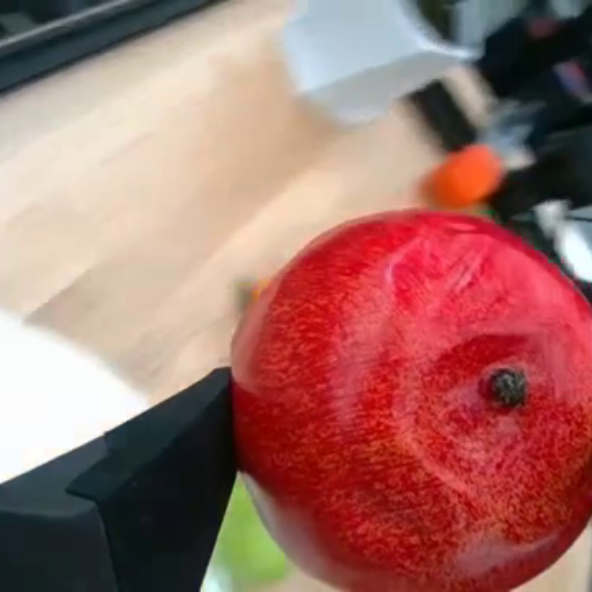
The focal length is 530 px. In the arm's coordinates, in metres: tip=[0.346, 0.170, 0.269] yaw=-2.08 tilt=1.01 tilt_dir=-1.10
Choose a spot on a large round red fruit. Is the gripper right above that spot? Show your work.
Large round red fruit: at (423, 388)
Going straight down, the gripper lands at: (416, 393)
Error right in the image ≈ -0.023 m
Error up in the image ≈ -0.008 m
Image right, in the arm's axes = (cos(yaw), sin(yaw)) = (cos(-2.08), sin(-2.08)) = (-0.487, -0.873)
Image up, in the arm's axes = (-sin(yaw), cos(yaw)) = (0.873, -0.487)
Move = error right · image right + error up · image up = -0.023 · (-0.487, -0.873) + (-0.008) · (0.873, -0.487) = (0.004, 0.024) m
Target = tip + move = (0.346, 0.170) + (0.004, 0.024) = (0.350, 0.194) m
Length of the move = √(0.004² + 0.024²) = 0.024 m
Lined up (within 0.02 m)? 0.024 ≥ 0.02, so no
